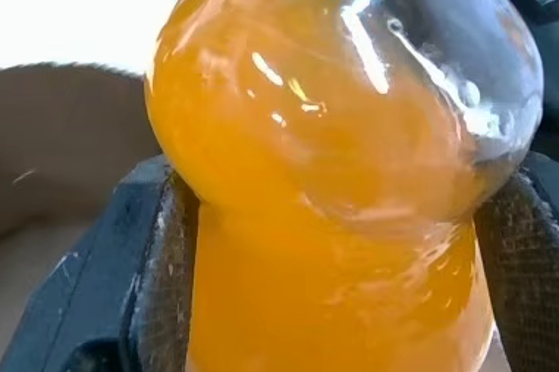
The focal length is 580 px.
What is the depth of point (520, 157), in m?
0.077
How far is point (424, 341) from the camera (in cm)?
8.7
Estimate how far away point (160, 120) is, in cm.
7.9
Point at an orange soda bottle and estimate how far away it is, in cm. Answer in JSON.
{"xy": [345, 79], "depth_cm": 7.0}
